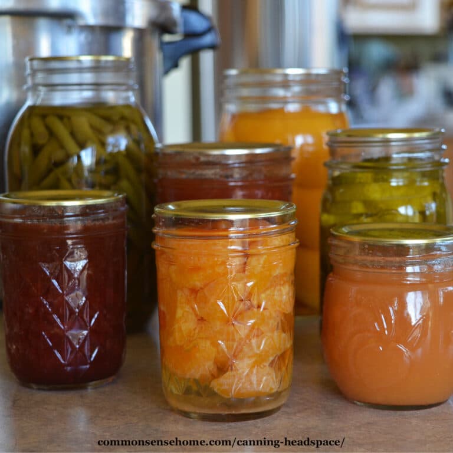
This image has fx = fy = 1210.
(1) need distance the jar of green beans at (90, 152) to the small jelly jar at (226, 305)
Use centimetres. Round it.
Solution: 16 centimetres
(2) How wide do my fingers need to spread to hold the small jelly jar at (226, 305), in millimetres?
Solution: 67 millimetres
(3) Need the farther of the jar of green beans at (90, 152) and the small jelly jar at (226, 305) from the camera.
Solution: the jar of green beans
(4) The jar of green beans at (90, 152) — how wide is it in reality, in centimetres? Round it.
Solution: 9 centimetres
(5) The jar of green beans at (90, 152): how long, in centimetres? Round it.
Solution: 16 centimetres
